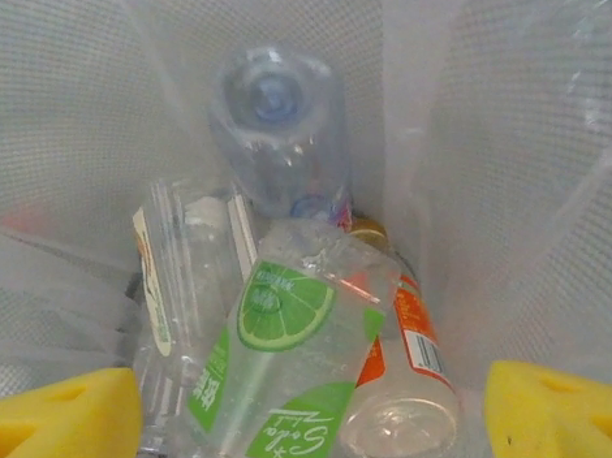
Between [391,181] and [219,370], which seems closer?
[219,370]

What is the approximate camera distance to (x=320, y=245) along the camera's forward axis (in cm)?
20.8

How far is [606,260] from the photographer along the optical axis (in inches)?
5.21

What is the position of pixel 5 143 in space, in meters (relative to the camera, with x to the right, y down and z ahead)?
(-0.114, -0.032, 0.190)

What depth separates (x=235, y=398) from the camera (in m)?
0.209

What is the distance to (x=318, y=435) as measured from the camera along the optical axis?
213 millimetres

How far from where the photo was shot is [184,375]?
0.833 ft

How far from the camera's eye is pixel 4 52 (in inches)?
6.48

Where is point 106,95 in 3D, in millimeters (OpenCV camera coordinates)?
(-79, -53, 198)

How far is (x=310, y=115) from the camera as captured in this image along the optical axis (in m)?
0.208

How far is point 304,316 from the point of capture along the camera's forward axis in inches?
7.97

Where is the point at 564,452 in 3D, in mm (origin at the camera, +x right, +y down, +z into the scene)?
(34, 29, 68)

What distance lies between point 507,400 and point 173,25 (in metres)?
0.165

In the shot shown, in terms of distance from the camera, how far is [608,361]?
0.445 feet

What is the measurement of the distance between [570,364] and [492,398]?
75 millimetres

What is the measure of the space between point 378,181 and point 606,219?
12.7cm

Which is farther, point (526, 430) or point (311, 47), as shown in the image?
point (311, 47)

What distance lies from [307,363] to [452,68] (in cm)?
12.3

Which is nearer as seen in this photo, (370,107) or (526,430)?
(526,430)

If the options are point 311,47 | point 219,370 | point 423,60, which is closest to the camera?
point 423,60

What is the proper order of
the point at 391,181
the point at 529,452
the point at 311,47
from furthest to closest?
the point at 391,181
the point at 311,47
the point at 529,452

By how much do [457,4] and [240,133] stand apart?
3.91 inches

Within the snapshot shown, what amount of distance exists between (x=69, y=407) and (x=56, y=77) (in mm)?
145
